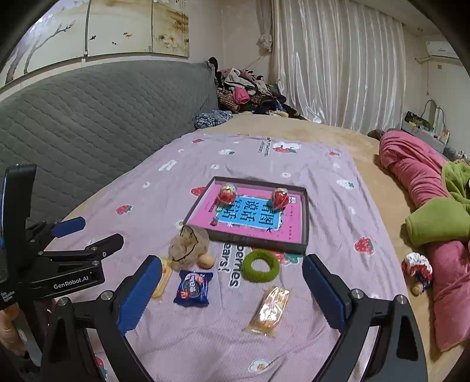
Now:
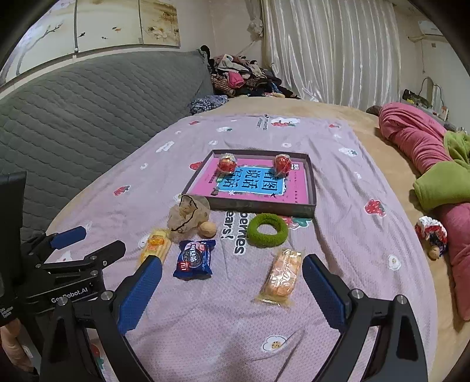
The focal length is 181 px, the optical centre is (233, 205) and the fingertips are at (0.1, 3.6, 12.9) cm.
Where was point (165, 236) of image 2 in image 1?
[167, 264]
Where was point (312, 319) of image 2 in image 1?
[294, 348]
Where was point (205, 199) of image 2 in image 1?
[205, 231]
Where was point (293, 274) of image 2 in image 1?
[280, 310]
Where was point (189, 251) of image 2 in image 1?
[189, 282]
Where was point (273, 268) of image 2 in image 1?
[262, 304]
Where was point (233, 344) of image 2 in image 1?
[224, 364]
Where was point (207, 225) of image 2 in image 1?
[206, 258]
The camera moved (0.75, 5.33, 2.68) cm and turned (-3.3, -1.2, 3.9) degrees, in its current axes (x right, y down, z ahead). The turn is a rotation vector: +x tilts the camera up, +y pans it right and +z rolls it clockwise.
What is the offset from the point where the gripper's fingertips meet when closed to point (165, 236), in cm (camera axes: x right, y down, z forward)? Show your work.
Match in image 1: (167, 264)
Lens distortion: too large to triangulate
Estimated depth ≈ 32.7 cm
Right of the camera ≈ -13.0 cm
Down from the camera ≈ 6.0 cm
From the fingertips = (right, down, depth) − fingertips = (-13.0, 6.0, 32.7) − (0.1, 3.6, 12.9) = (-13.1, 2.4, 19.8) cm
If I closed now, would that point be between the fingertips? no
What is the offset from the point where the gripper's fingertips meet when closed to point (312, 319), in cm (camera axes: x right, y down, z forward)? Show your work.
Match in image 1: (294, 348)
Lens distortion: too large to triangulate
Estimated depth ≈ 20.0 cm
Right of the camera ≈ 11.3 cm
Down from the camera ≈ 16.2 cm
From the fingertips = (right, down, depth) − fingertips = (11.3, 16.2, 20.0) − (0.1, 3.6, 12.9) = (11.2, 12.6, 7.1) cm
If I closed now, would that point be between the fingertips? no
